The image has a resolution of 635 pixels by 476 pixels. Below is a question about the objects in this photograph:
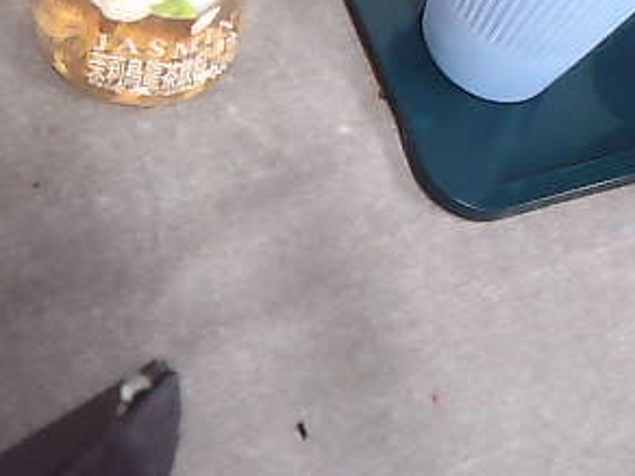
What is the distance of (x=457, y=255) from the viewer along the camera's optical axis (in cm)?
33.6

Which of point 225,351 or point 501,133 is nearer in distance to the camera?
point 225,351

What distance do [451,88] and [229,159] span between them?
0.279 feet

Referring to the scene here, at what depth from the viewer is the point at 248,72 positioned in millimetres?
348

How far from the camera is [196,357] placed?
12.08 inches

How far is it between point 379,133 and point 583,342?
0.334 ft

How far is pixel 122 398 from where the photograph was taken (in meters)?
0.115

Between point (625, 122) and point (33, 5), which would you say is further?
point (625, 122)

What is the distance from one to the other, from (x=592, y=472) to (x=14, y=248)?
0.190 m

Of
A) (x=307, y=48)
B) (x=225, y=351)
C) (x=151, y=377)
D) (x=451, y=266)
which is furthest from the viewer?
(x=307, y=48)

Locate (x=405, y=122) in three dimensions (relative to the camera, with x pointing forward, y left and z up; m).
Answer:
(0.345, -0.030, 0.040)

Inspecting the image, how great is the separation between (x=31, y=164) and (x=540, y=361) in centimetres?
17.2

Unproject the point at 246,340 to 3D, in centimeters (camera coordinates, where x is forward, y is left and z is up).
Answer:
(31.1, 2.1, -3.1)

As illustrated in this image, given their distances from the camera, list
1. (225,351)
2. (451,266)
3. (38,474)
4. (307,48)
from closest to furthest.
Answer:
(38,474)
(225,351)
(451,266)
(307,48)

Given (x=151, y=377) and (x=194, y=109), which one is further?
(x=194, y=109)

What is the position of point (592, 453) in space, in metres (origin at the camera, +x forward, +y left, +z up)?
(0.318, -0.089, -0.070)

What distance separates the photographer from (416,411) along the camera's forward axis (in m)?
0.313

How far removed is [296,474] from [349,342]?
4.3cm

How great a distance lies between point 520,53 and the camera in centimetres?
32.4

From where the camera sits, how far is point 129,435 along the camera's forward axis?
0.372ft

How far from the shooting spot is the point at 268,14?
1.175ft

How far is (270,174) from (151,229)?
0.042 metres

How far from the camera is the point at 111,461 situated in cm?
11.0
